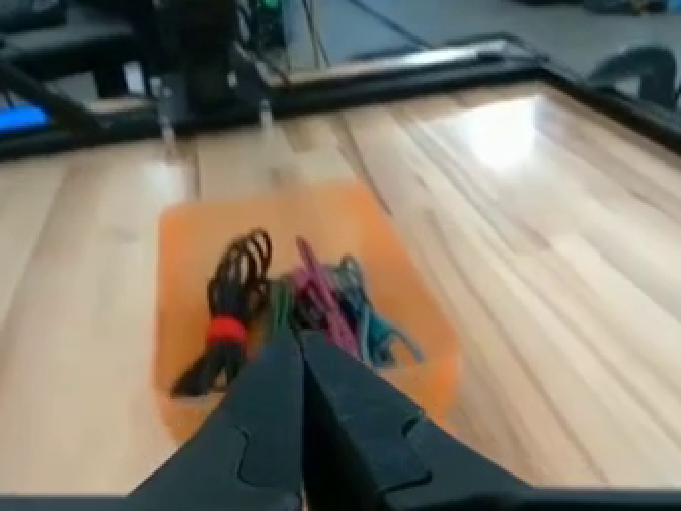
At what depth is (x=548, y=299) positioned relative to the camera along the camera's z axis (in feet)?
1.34

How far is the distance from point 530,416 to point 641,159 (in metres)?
0.32

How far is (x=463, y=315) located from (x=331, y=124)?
0.35 m

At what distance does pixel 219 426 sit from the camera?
70 millimetres

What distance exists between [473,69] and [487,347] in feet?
1.58

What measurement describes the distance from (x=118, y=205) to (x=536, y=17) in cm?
456.6

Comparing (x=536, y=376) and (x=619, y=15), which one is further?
(x=619, y=15)

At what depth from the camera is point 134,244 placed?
1.623 ft

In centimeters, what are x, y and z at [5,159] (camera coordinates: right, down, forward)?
(-36.8, -10.6, 67.3)

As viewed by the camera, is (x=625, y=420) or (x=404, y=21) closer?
(x=625, y=420)

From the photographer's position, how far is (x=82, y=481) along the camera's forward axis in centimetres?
29.6

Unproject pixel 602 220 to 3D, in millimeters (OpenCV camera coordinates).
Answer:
(178, -25, 488)

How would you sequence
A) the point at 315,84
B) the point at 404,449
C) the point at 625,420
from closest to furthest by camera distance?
the point at 404,449, the point at 625,420, the point at 315,84

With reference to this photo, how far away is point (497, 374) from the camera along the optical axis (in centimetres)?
35.5

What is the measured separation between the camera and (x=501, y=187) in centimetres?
54.1

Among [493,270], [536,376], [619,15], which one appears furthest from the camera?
[619,15]

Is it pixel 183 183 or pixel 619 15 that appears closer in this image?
pixel 183 183

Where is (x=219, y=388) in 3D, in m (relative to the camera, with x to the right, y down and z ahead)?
(-0.055, 0.060, 0.293)

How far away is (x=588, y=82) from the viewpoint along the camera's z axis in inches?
26.72

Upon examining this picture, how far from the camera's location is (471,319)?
1.300ft

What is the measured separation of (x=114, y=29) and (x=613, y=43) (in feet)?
11.72

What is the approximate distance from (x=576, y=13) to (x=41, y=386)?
4.86 m

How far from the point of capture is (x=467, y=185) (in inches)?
21.61
